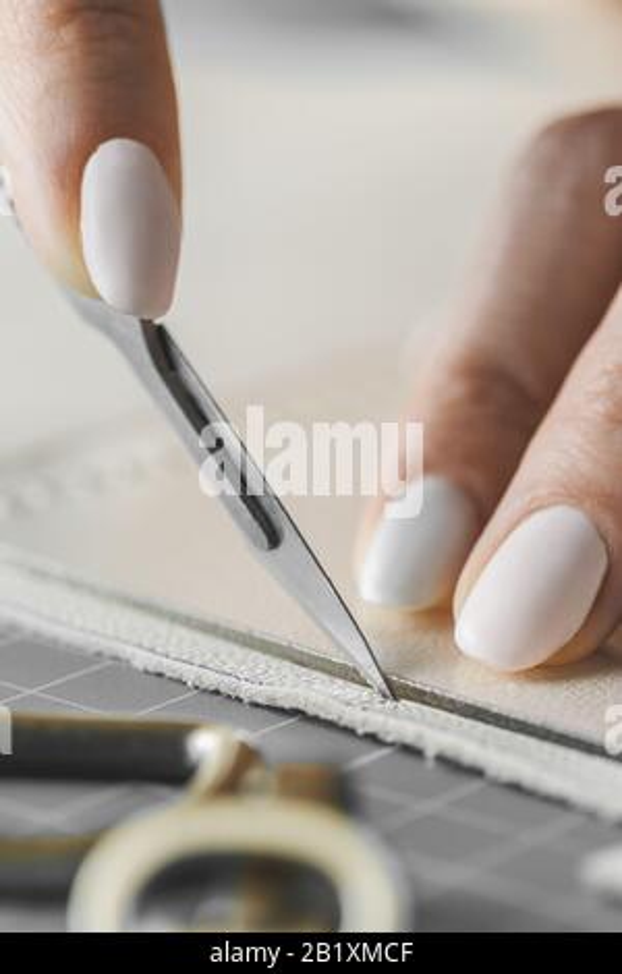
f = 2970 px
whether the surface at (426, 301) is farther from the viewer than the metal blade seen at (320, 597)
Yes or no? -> Yes.
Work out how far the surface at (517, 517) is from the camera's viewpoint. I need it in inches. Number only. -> 9.7
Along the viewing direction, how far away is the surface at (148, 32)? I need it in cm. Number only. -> 24.7
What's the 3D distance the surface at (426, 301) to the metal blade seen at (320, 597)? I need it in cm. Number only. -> 11.2
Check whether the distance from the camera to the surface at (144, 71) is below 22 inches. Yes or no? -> Yes.
